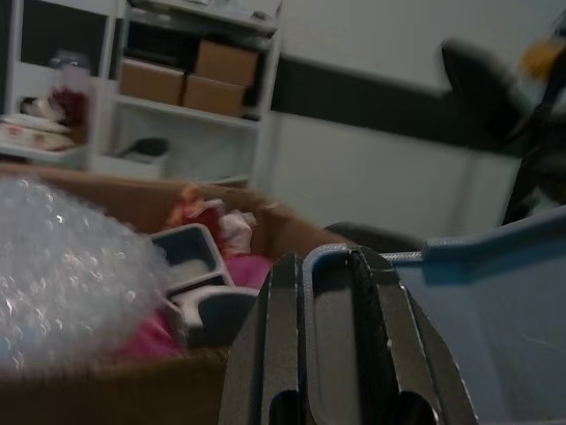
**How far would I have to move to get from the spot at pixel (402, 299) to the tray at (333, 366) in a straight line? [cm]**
2.4 centimeters

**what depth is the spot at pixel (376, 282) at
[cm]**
8.2 centimeters

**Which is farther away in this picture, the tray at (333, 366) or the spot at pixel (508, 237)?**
the spot at pixel (508, 237)

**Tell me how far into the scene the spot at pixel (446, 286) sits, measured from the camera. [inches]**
5.2 inches

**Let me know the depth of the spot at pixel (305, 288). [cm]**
10.1 centimeters

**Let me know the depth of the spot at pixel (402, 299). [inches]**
3.1 inches

